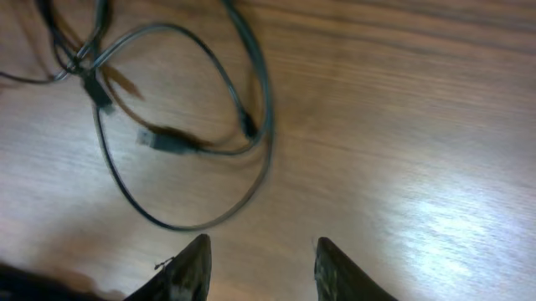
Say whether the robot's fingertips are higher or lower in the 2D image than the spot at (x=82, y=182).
lower

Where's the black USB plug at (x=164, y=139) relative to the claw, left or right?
left

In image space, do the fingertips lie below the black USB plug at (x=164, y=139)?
yes

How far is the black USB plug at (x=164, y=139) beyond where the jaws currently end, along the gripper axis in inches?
5.0

